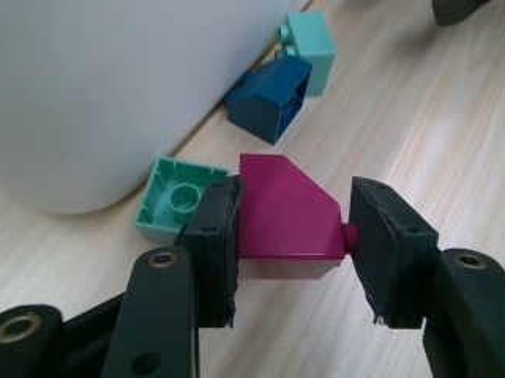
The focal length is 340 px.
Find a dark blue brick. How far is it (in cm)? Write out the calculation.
Position in the image: (273, 95)
Edge pixels: (243, 130), (293, 55)
Span in the image = √((293 - 243)² + (130 - 55)²) = 90 px
Actual span ≈ 4.4 cm
Distance from the camera = focal length × actual span / span in the image = 340 × 4.4 / 90 = 16.6 cm
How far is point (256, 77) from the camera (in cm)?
16.8
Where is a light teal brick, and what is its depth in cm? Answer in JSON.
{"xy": [316, 52], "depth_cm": 16.7}
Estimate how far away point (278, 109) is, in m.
0.153
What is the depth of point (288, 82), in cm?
15.8
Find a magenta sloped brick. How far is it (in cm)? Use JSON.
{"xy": [286, 213], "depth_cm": 9.9}
